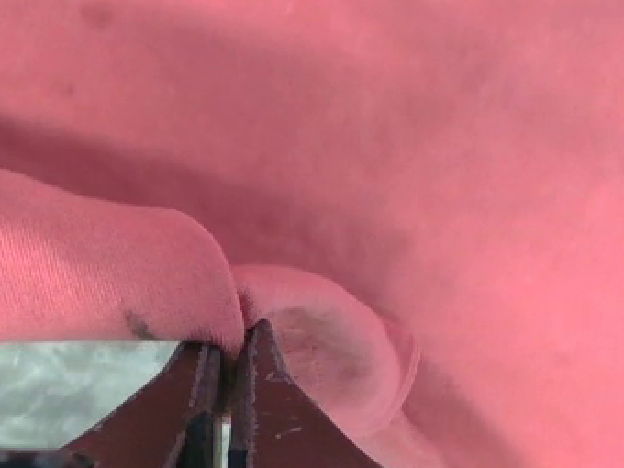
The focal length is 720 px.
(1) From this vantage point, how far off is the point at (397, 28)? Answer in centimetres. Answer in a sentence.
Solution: The estimated depth of the point at (397, 28) from the camera is 24.0 cm.
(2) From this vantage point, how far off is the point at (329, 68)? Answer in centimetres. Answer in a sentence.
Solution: The estimated depth of the point at (329, 68) from the camera is 24.1 cm.
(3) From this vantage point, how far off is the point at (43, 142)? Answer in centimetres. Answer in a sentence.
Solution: The estimated depth of the point at (43, 142) from the camera is 23.0 cm.
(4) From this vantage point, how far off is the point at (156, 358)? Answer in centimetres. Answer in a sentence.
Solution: The estimated depth of the point at (156, 358) from the camera is 27.0 cm.
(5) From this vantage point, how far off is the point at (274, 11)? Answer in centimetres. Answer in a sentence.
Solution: The estimated depth of the point at (274, 11) from the camera is 22.9 cm.
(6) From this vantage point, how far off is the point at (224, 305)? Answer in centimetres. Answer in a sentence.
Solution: The estimated depth of the point at (224, 305) from the camera is 13.6 cm.
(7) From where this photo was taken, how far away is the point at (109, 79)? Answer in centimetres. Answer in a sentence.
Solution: From where the picture was taken, the point at (109, 79) is about 22.7 cm away.
